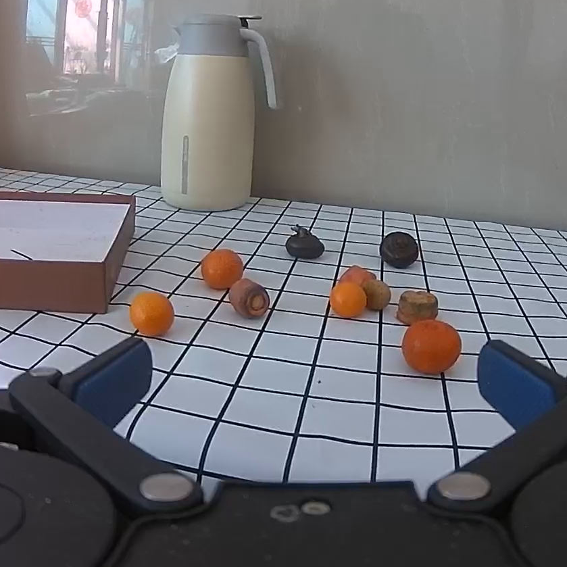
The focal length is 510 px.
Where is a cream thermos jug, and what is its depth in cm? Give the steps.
Position in the image: (207, 148)
Opposite edges: (214, 209), (225, 15)
Apparent span = sqrt((225 - 214)^2 + (209 - 15)^2) = 194 px
Real span ≈ 26.9 cm
Depth = focal length * real span / apparent span = 510 * 26.9 / 194 = 70.7 cm
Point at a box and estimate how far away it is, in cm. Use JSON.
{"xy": [34, 236], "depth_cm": 52.8}
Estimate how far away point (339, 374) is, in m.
0.348
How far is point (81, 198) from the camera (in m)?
0.563
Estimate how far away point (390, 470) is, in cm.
25.3
